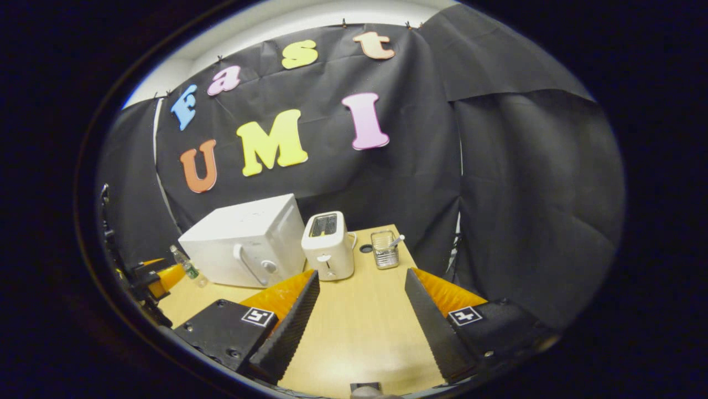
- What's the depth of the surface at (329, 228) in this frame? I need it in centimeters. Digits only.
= 54.3
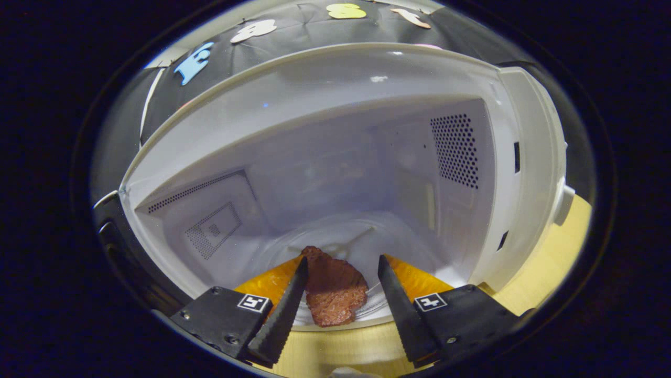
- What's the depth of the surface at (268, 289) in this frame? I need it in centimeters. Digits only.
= 9.1
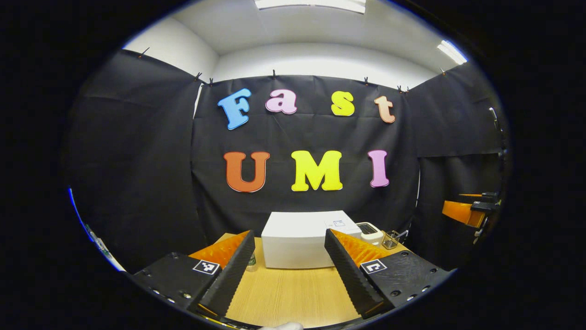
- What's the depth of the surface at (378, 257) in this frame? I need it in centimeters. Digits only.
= 7.3
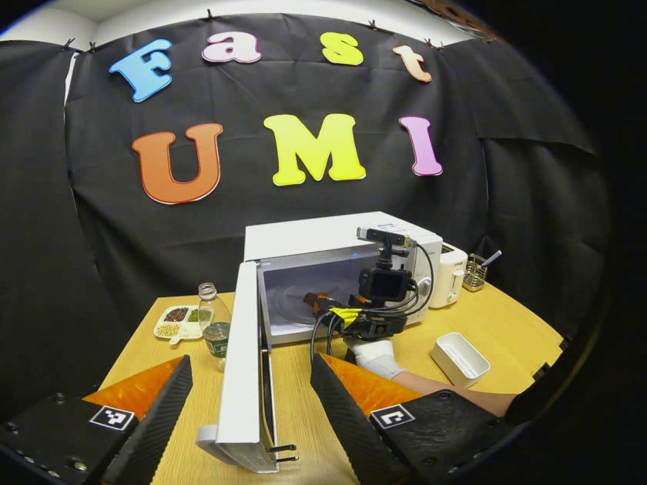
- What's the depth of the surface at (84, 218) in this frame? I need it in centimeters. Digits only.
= 50.8
